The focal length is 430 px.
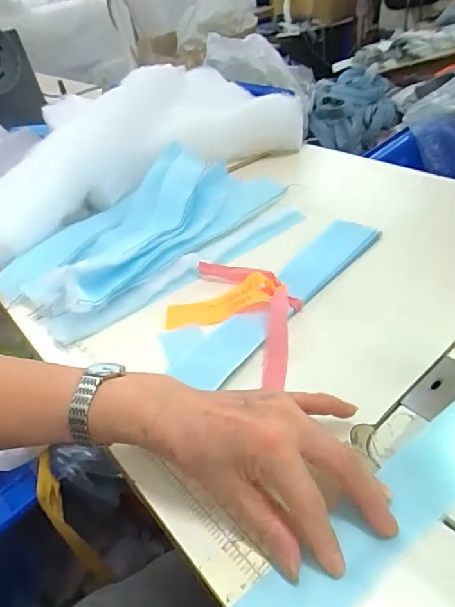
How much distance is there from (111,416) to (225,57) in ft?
5.070

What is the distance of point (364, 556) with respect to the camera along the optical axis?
0.769 feet

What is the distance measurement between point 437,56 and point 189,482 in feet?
5.435

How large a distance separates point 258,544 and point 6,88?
89.6 centimetres

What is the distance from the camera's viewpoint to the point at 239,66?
1497 mm

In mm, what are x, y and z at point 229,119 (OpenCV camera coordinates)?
(2, -277, 641)

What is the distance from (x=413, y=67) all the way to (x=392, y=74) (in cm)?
6.8

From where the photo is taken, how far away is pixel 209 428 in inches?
9.58

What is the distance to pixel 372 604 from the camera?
219mm

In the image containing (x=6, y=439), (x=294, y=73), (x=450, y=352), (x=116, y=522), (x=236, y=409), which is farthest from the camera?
(x=294, y=73)

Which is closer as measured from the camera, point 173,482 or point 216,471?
point 216,471

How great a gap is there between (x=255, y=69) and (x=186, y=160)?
114.5 centimetres

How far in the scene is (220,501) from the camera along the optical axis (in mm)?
270

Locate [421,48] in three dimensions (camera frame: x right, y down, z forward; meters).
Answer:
(0.653, -0.856, 1.431)

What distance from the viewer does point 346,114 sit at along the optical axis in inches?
53.57

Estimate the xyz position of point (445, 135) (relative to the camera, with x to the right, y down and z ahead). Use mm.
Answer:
(480, -371, 939)

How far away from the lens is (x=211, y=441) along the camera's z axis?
24.0 centimetres

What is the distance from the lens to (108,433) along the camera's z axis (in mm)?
261

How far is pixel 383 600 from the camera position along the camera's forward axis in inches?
8.63

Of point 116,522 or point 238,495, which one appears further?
point 116,522

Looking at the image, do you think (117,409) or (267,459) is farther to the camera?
(117,409)

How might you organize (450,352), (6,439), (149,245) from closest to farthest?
(6,439)
(450,352)
(149,245)

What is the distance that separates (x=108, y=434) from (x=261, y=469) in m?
0.097
